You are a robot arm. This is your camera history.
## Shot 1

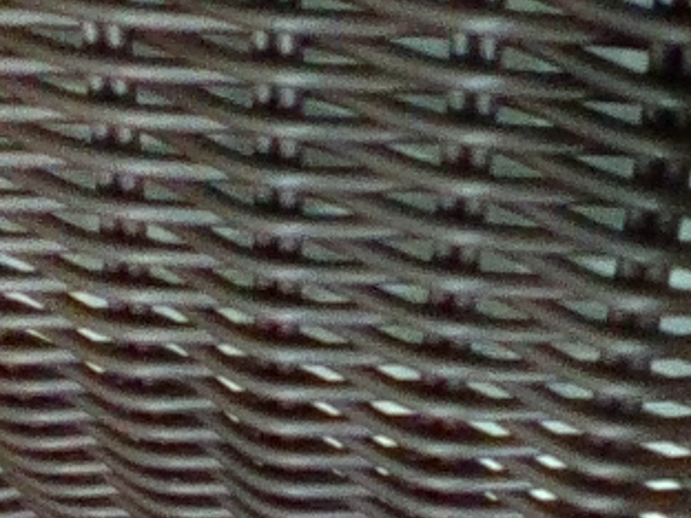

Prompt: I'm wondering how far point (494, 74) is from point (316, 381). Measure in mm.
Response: Around 54 millimetres.

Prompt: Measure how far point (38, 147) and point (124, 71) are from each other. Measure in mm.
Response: About 20 millimetres.

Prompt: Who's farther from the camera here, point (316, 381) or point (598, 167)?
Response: That's point (316, 381).

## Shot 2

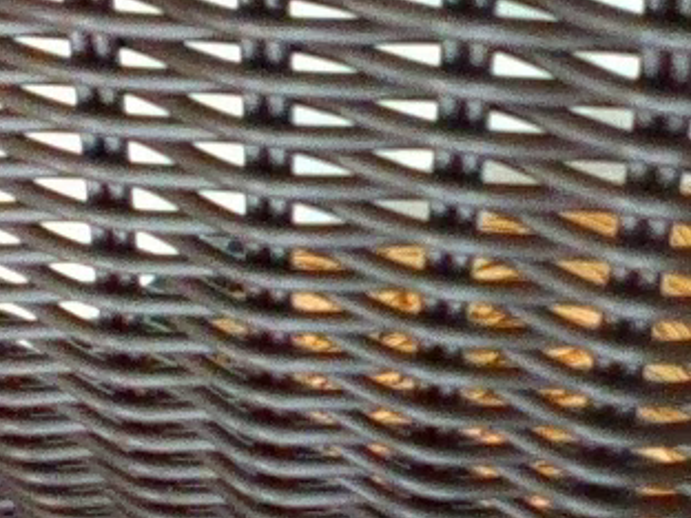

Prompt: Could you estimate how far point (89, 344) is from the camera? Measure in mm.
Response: The camera is 207 millimetres from point (89, 344).

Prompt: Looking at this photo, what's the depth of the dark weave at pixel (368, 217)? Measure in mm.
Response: I'd say 177 millimetres.

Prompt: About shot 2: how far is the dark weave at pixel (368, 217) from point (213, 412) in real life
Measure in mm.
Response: The distance is about 46 millimetres.

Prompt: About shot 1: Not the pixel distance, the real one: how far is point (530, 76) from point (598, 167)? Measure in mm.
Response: About 14 millimetres.

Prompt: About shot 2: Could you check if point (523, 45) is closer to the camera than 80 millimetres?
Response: Nope

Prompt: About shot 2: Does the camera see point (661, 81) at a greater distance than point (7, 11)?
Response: Nope

